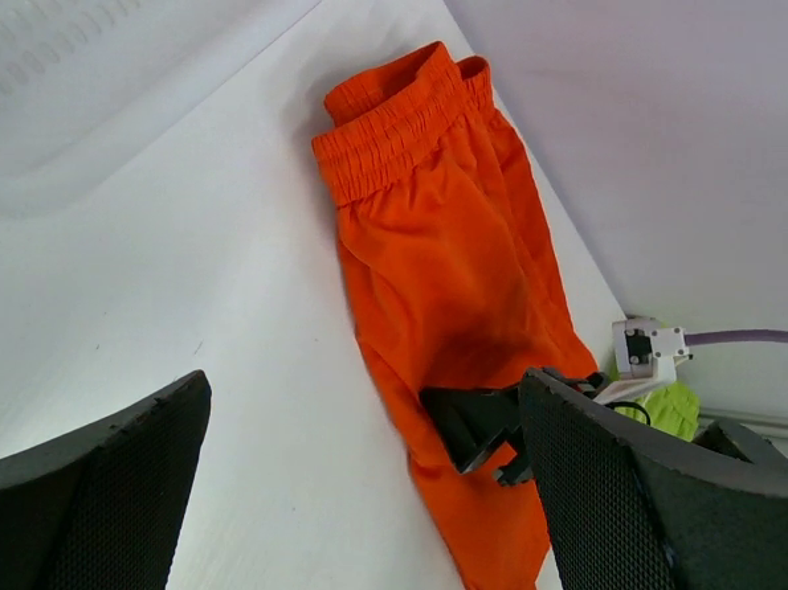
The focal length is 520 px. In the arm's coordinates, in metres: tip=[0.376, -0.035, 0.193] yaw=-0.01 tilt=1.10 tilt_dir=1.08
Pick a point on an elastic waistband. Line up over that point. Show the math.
Elastic waistband: at (392, 111)
Spot straight below the gripper: (140, 362)
Error right in the picture ≈ 0.145 m
Error up in the picture ≈ 0.164 m
Picture right, in the arm's axes = (cos(yaw), sin(yaw)) = (cos(-0.01), sin(-0.01)) = (1.000, -0.010)
Picture up, in the arm's axes = (-sin(yaw), cos(yaw)) = (0.010, 1.000)
Move = error right × picture right + error up × picture up = 0.145 × (1.000, -0.010) + 0.164 × (0.010, 1.000) = (0.147, 0.163) m
New position = tip + move = (0.376, -0.035) + (0.147, 0.163) = (0.523, 0.128) m
Length of the move = √(0.147² + 0.163²) = 0.219 m
Already lined up (within 0.02 m)? 0.219 ≥ 0.02, so no
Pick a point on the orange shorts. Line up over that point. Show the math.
Orange shorts: at (445, 248)
Spot straight below the gripper: (140, 362)
Error right in the picture ≈ 0.203 m
Error up in the picture ≈ 0.079 m
Picture right, in the arm's axes = (cos(yaw), sin(yaw)) = (cos(-0.01), sin(-0.01)) = (1.000, -0.010)
Picture up, in the arm's axes = (-sin(yaw), cos(yaw)) = (0.010, 1.000)
Move = error right × picture right + error up × picture up = 0.203 × (1.000, -0.010) + 0.079 × (0.010, 1.000) = (0.204, 0.077) m
New position = tip + move = (0.376, -0.035) + (0.204, 0.077) = (0.580, 0.042) m
Length of the move = √(0.204² + 0.077²) = 0.218 m
Already lined up (within 0.02 m)? 0.218 ≥ 0.02, so no
